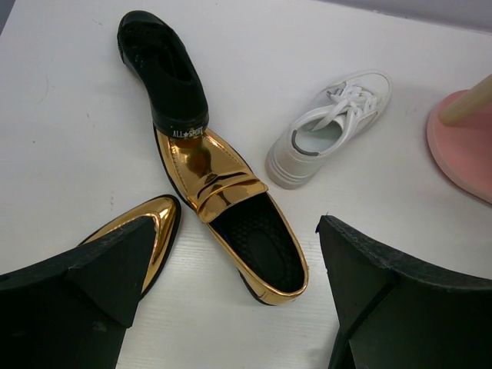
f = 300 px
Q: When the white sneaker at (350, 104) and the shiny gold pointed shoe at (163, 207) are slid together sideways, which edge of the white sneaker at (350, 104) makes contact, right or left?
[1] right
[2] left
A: 2
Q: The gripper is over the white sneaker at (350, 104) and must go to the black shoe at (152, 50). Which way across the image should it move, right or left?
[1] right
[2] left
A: 2
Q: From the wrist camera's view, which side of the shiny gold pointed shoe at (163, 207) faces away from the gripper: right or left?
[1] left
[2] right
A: 1
